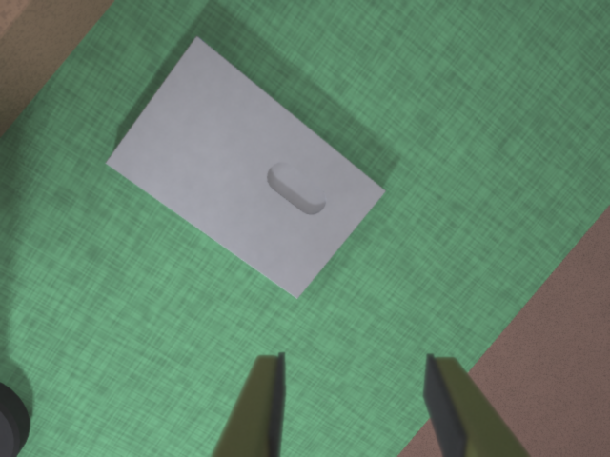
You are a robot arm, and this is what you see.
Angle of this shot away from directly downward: 15°
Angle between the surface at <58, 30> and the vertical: 0°
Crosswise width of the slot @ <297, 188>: 0.9 inches
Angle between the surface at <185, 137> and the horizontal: 0°
